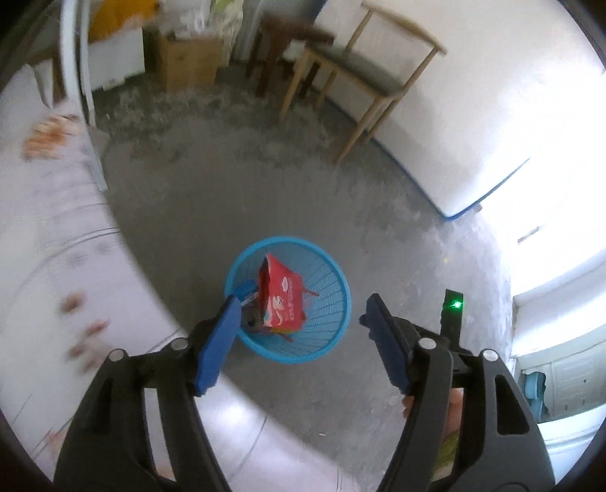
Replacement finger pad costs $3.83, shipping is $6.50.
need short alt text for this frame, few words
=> Gripper above basket holding red packet
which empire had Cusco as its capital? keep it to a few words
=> The Inca Empire
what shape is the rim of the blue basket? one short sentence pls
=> The rim is round.
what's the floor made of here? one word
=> Concrete
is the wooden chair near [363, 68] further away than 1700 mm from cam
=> no
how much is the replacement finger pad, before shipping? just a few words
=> $3.83 per pad
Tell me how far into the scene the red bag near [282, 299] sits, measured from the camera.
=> roughly 462 mm
